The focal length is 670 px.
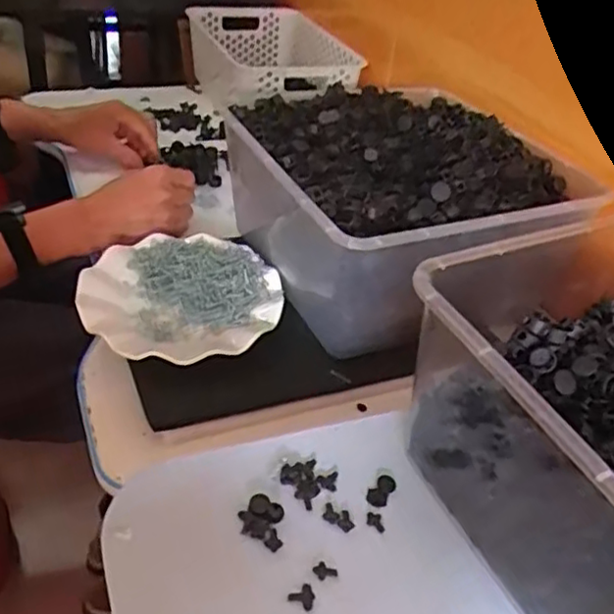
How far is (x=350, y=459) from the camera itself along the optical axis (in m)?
0.446

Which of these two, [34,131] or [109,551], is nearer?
[109,551]

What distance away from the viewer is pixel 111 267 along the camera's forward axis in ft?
2.076

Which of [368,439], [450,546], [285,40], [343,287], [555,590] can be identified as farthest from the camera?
[285,40]

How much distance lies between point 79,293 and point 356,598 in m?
0.360

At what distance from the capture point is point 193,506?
1.314 ft

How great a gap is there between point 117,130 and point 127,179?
175 mm

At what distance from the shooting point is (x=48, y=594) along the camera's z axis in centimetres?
100.5

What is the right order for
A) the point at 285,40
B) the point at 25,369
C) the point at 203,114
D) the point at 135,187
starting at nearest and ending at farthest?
1. the point at 135,187
2. the point at 25,369
3. the point at 203,114
4. the point at 285,40

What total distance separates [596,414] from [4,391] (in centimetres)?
63.3

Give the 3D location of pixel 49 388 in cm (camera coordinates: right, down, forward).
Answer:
(-30.5, 9.7, 79.1)

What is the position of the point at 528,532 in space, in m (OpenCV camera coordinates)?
(0.121, 0.123, 0.371)

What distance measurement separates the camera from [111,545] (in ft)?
1.249

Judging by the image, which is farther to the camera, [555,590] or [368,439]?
[368,439]

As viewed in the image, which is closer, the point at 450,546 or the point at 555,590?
the point at 555,590

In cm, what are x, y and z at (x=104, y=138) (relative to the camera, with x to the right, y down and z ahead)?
(-26.1, -21.7, 85.7)

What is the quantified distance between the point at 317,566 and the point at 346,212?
0.272 meters

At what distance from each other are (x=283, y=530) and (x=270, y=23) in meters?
1.062

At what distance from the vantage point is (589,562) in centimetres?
37.9

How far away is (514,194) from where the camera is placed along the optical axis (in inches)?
23.57

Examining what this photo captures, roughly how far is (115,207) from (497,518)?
486 millimetres

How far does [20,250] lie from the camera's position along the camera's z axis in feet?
2.183

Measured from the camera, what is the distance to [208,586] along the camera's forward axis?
37.2 cm
